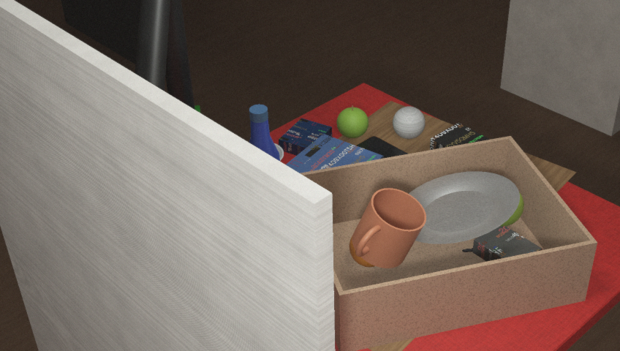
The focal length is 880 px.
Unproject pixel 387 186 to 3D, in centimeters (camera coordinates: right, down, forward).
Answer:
(13.4, 2.0, 153.2)

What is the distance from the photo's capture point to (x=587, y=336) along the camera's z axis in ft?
7.77

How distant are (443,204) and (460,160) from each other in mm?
117

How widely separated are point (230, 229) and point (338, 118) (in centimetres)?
93.8

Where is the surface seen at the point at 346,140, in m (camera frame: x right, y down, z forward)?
(0.073, -0.070, 1.765)

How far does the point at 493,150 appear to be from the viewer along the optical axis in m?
1.55

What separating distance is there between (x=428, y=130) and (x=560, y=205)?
0.45m

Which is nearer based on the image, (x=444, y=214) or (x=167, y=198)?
(x=167, y=198)

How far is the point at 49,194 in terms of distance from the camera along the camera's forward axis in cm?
119.4

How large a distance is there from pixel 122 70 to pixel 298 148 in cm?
83.3

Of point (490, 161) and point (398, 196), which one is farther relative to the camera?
point (490, 161)

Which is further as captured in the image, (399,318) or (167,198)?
(399,318)

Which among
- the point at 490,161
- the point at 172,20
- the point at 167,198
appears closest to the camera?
the point at 167,198

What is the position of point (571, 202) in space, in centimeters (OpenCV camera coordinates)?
(47.0, 4.9, 158.2)

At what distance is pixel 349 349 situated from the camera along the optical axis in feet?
4.29

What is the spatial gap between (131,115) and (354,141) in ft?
2.98

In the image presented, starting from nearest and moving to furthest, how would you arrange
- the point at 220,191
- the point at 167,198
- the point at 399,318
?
the point at 220,191 < the point at 167,198 < the point at 399,318

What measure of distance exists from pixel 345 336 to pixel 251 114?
1.279 feet

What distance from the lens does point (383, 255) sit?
1333 mm

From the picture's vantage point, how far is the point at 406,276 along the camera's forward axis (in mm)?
1435

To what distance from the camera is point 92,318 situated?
1290 millimetres

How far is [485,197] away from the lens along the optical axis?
4.732 ft

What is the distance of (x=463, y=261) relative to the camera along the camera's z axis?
4.791ft
